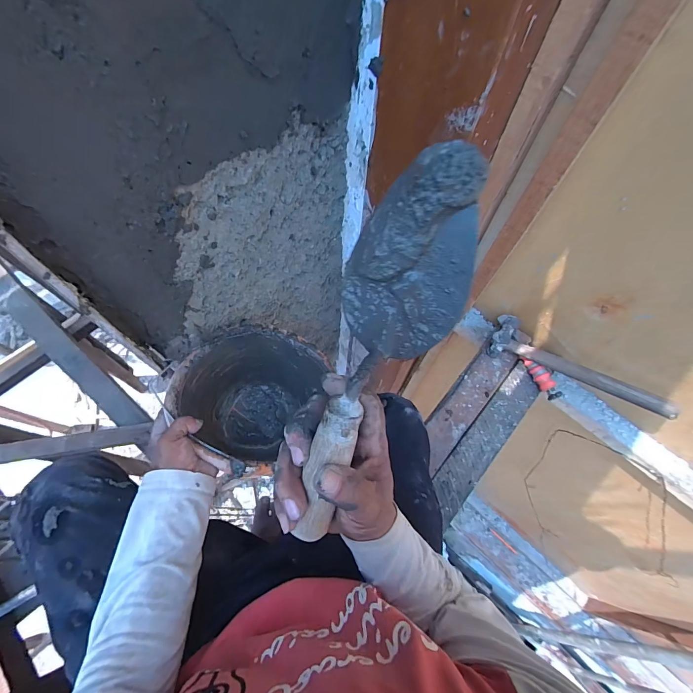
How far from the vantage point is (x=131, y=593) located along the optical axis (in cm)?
37.9

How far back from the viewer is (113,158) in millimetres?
319

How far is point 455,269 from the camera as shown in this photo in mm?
232

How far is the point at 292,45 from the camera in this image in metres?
0.372

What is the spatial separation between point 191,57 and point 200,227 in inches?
7.40

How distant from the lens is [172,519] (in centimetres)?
42.5

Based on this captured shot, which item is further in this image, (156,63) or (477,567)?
(477,567)

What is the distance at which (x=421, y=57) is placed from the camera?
1.268 feet

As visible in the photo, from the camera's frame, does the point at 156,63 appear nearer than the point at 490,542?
Yes

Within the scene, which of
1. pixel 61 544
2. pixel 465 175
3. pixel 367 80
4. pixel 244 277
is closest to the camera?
pixel 465 175

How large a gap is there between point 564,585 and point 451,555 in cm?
61.5

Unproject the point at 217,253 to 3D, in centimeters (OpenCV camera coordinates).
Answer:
(-19.1, -13.7, 51.3)

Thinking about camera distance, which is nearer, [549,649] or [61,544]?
[61,544]

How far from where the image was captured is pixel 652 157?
51.1cm

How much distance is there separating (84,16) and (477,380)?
73.8 centimetres

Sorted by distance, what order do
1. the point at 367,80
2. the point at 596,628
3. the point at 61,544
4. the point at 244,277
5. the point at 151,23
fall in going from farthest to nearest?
the point at 596,628, the point at 244,277, the point at 367,80, the point at 61,544, the point at 151,23

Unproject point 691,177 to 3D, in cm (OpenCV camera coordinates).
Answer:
(47.5, -23.2, 47.6)

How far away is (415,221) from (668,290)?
0.559m

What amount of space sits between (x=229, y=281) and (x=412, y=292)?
0.402m

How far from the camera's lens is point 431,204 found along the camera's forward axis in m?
0.205

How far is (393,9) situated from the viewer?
1.220 ft

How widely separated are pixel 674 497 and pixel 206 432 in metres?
0.976

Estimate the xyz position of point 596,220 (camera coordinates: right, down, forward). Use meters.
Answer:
(0.436, -0.220, 0.602)
